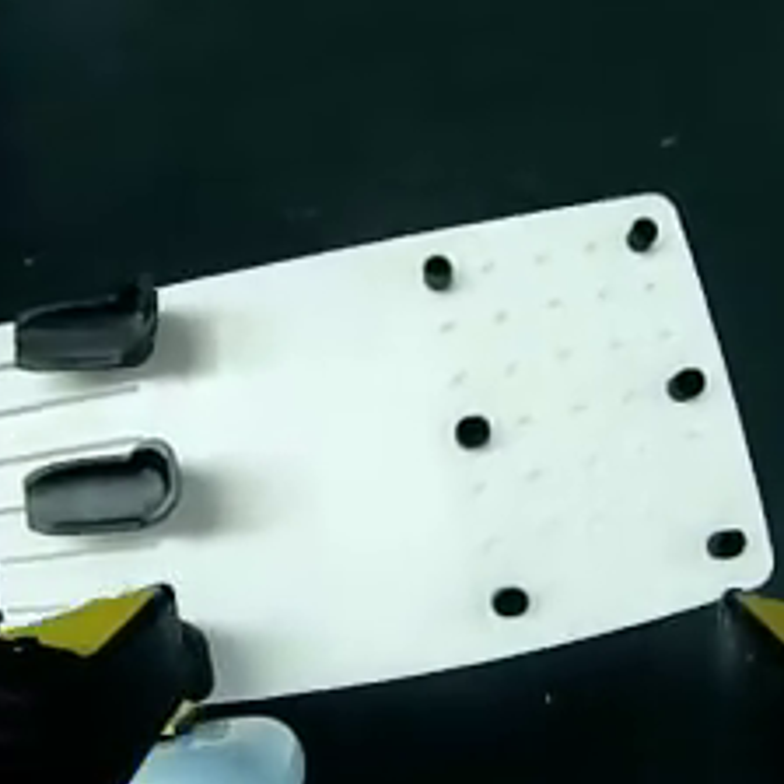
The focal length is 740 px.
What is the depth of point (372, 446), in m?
0.260
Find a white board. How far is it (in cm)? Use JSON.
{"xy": [337, 551], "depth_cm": 24.9}
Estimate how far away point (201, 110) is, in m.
0.312
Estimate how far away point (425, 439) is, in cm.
26.1
